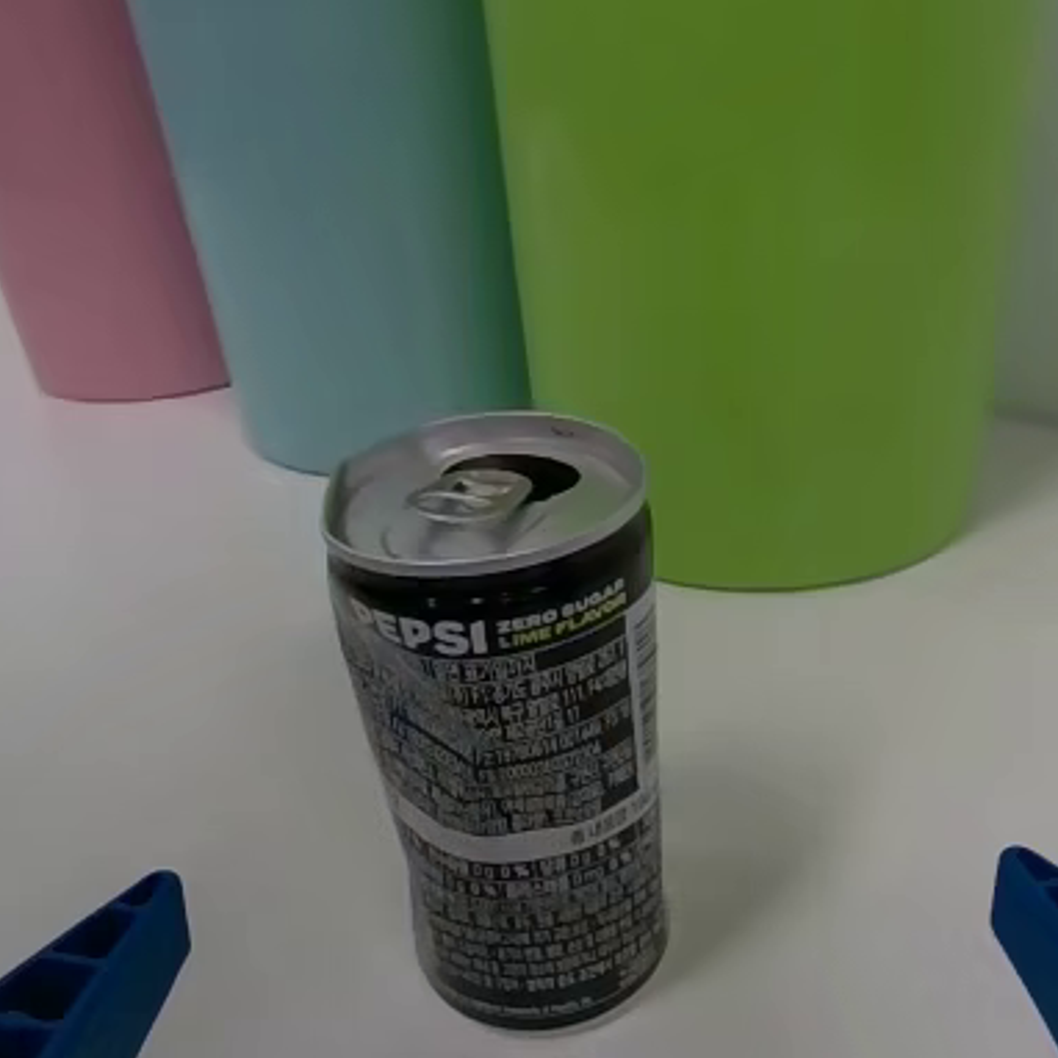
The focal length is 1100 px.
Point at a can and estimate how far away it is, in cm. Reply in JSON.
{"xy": [497, 627], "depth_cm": 15.5}
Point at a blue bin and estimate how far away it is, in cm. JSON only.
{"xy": [306, 1], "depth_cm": 32.3}
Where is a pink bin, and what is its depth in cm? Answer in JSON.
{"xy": [40, 87], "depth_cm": 42.6}
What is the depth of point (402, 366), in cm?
38.6
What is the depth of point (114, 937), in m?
0.127
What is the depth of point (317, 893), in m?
0.237
